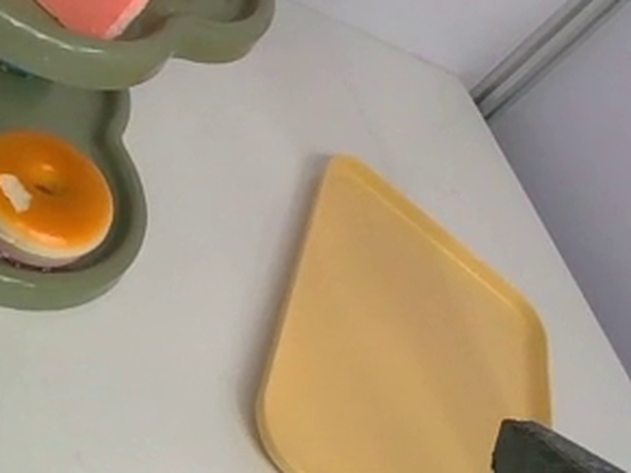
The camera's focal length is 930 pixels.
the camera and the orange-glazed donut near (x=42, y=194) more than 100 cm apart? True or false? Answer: false
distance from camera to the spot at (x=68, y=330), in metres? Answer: Depth: 0.423 m.
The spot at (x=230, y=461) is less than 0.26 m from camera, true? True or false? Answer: false
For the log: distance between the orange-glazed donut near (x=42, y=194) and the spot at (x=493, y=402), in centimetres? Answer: About 35.3 cm apart.
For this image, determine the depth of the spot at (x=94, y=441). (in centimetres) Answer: It's about 39.3 cm away.
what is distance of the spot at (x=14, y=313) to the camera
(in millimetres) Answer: I'd say 407 mm.
